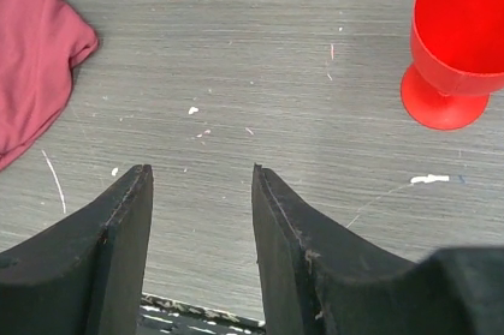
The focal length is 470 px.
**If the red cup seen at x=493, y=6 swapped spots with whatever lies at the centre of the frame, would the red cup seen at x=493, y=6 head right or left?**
left

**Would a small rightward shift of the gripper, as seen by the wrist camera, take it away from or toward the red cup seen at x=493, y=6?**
toward

